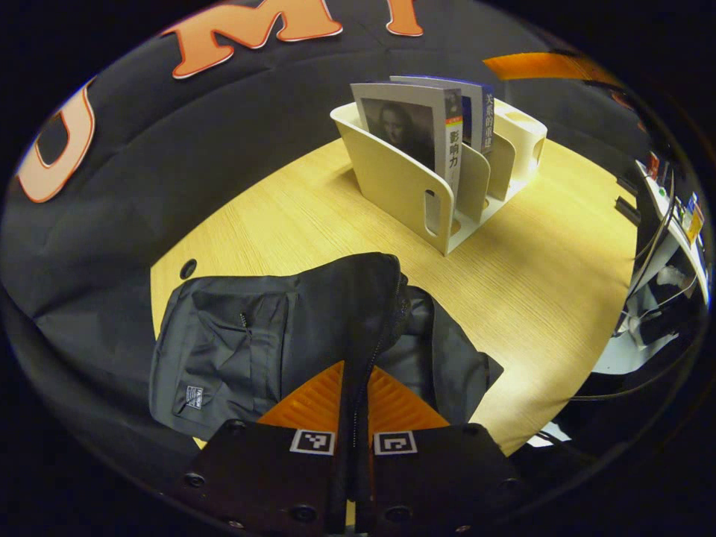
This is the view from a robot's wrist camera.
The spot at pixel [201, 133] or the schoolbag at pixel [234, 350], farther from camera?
spot at pixel [201, 133]

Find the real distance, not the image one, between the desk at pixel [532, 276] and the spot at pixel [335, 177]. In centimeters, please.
42.2

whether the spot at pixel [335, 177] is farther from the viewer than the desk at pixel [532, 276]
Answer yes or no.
Yes.

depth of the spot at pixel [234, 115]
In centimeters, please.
34.7

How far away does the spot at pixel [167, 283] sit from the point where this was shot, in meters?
0.434

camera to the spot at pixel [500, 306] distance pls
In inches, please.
10.6

